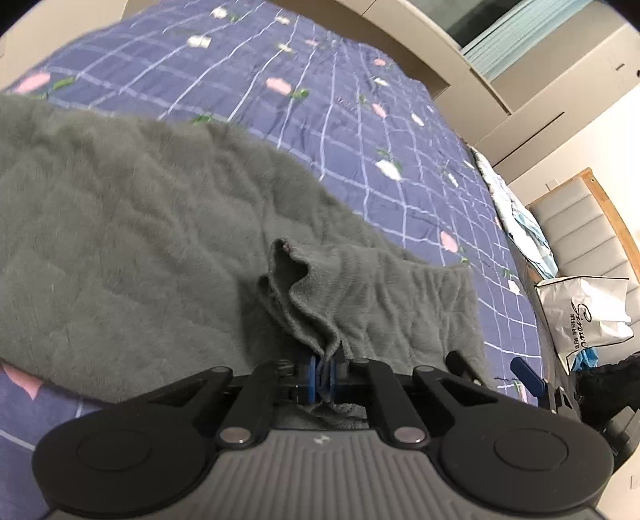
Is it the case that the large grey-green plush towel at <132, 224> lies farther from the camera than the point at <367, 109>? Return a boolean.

False

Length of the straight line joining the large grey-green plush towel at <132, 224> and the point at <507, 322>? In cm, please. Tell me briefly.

52.6 cm

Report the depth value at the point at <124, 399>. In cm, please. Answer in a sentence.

It's 11.5 cm away.

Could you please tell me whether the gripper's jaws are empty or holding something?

Holding bunched-up fabric

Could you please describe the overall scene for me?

A black gripper is pinching a fold of thick grey cloth that lies on a bed with a purple-blue, white-lined, floral cover. In the background there are pale cabinets, and on the right a padded chair with a wooden edge holds a white bag and some dark material.

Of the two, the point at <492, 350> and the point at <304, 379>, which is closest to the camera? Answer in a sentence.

The point at <304, 379> is in front.

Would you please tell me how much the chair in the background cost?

The photo can't show its price.

